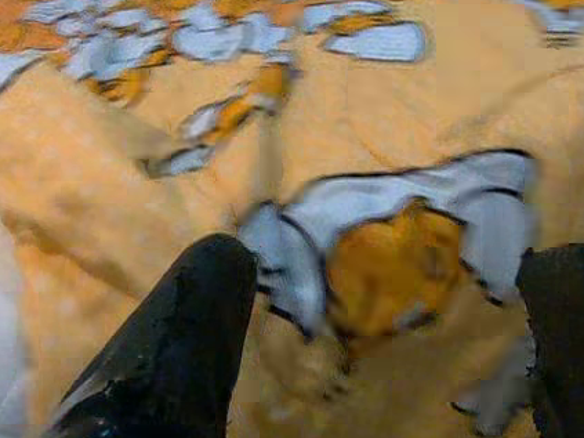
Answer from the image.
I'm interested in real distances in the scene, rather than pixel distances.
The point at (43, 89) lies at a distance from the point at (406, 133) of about 305 millimetres.
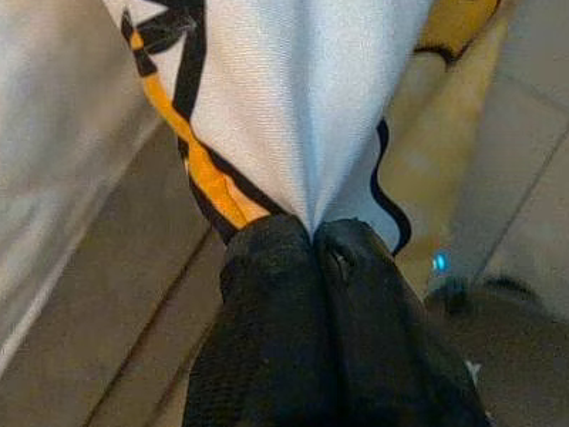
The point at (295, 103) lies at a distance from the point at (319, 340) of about 42 millimetres.
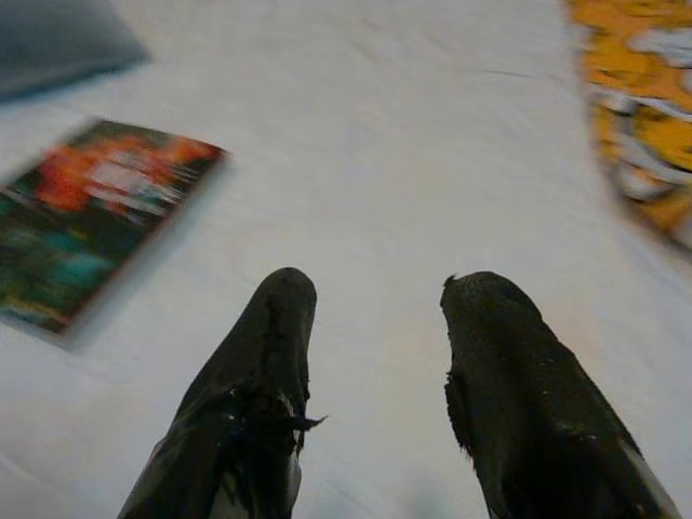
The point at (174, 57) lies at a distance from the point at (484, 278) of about 563 millimetres.
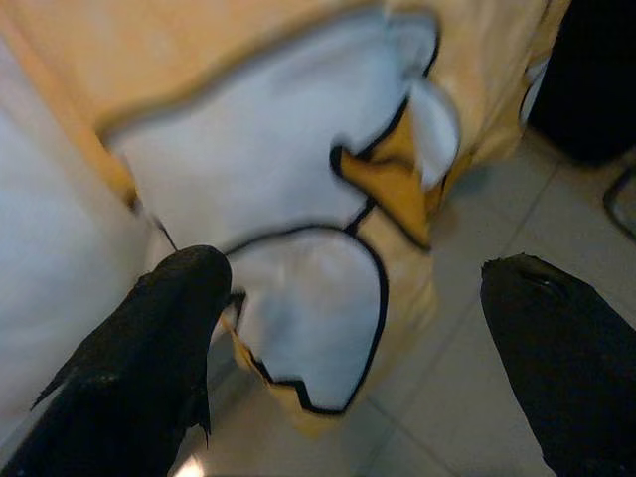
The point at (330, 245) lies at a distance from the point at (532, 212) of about 855 millimetres.
